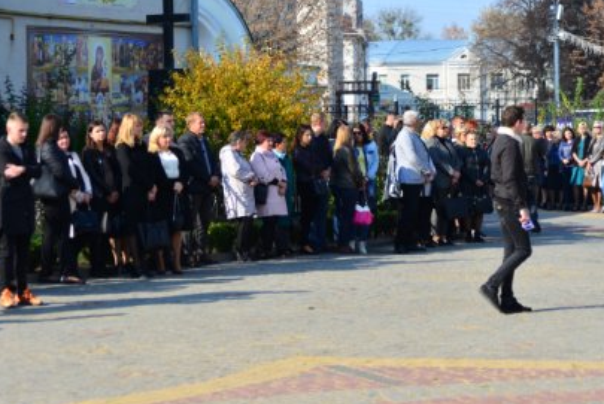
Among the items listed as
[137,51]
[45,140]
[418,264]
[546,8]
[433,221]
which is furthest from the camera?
[546,8]

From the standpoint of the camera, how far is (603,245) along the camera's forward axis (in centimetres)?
2060

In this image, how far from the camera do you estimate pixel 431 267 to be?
17523 millimetres

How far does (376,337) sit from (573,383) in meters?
2.52

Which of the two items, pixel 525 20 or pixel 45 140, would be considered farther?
pixel 525 20

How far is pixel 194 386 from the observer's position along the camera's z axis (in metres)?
9.46

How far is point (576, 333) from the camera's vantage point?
463 inches

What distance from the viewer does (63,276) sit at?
51.9 feet

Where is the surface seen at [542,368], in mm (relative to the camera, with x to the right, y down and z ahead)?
(1669, 1161, 10002)

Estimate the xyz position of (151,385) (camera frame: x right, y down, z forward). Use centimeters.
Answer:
(-99, 121, 954)

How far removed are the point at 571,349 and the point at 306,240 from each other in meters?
9.06

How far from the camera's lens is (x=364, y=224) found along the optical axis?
19.7 metres

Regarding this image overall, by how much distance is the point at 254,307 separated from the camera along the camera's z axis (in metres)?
13.5

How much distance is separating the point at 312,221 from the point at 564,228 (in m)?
6.06

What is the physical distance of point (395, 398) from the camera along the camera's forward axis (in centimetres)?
894

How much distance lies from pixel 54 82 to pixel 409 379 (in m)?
16.7

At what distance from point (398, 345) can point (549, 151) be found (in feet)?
62.1

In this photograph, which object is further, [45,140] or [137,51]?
[137,51]

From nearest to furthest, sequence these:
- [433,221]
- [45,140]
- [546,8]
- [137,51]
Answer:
[45,140] → [433,221] → [137,51] → [546,8]

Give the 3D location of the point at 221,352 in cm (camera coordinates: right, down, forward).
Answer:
(-61, 113, 1087)

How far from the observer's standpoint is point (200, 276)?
16589mm

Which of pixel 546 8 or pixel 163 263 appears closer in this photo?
pixel 163 263

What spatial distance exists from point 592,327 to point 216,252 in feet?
25.2
